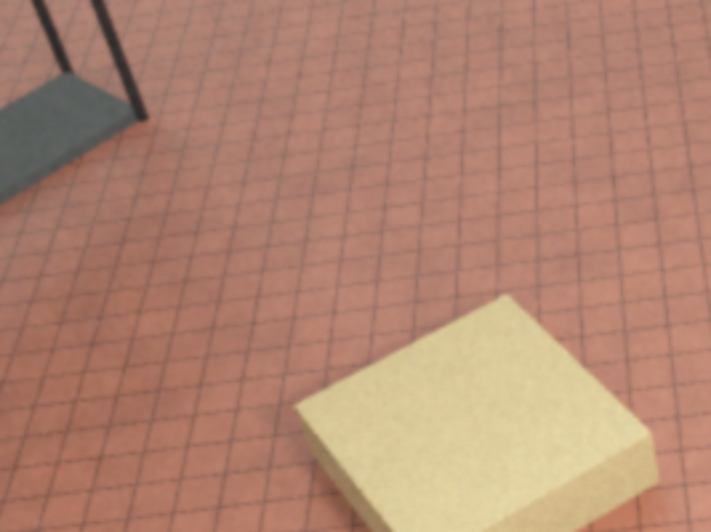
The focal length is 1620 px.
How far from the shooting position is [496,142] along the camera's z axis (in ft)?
5.756

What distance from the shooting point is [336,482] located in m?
1.401

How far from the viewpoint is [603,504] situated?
130.1 centimetres

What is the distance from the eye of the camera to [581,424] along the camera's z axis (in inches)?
51.59

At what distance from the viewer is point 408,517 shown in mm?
1278

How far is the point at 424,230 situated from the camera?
5.454ft

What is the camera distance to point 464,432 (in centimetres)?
133.6

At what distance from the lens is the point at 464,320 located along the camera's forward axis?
4.743 feet
